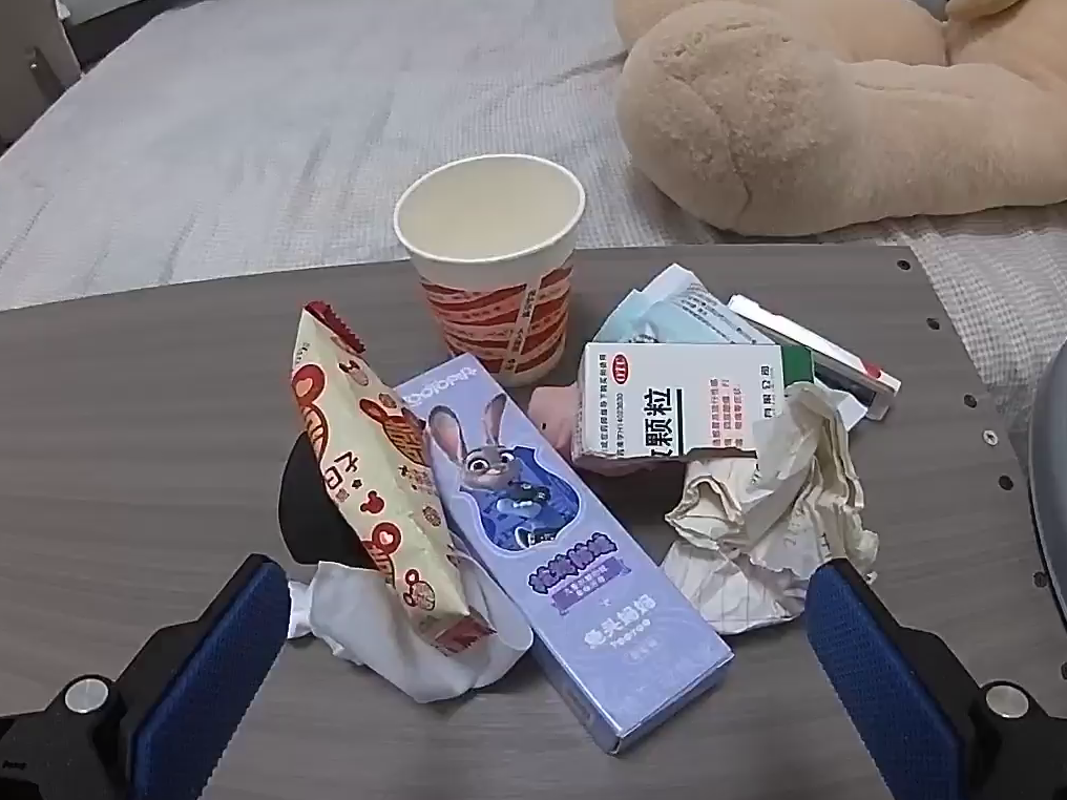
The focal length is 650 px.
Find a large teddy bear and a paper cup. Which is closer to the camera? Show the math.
Large teddy bear: pixel (918, 122), depth ≈ 43.5 cm
Paper cup: pixel (486, 226), depth ≈ 26.3 cm
Compare the depths: 26.3 < 43.5
Answer: paper cup
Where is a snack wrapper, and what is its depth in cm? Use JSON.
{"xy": [370, 443], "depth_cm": 18.2}
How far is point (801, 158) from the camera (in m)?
0.385
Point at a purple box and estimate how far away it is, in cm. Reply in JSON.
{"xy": [627, 648], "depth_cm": 17.5}
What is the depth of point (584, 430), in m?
0.200
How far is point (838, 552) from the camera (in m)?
0.169
